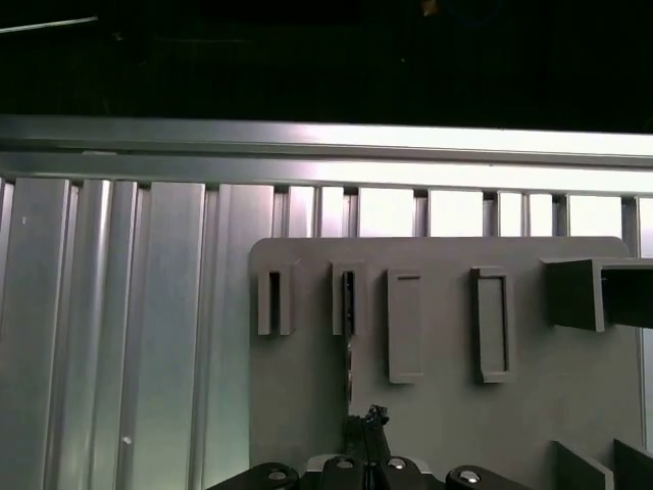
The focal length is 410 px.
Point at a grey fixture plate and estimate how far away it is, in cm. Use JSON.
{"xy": [569, 390], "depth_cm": 21.5}
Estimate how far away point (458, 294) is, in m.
0.218
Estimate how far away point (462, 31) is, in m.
1.020
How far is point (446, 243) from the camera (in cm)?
21.9
